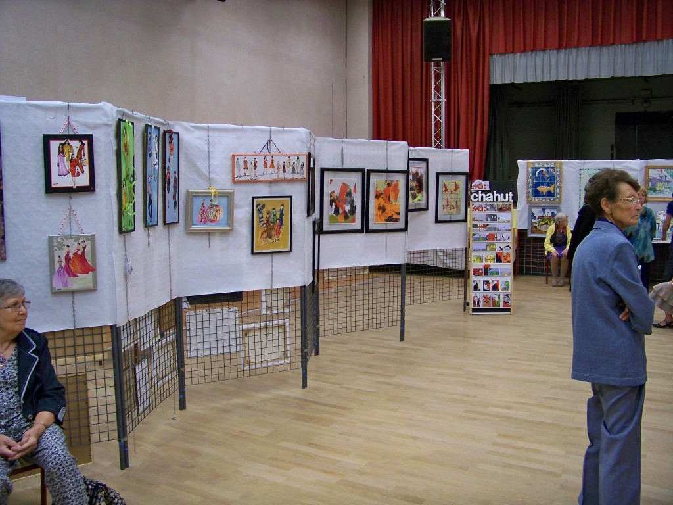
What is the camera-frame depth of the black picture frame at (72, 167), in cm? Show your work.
Edge pixels: (69, 134), (69, 193)
Actual size across the line of sight ≈ 30.1 cm
Apparent size = 193 − 134 = 59 px
Focal length ≈ 640 px
Distance = focal length × actual size / apparent size = 640 × 30.1 / 59 = 326.5 cm
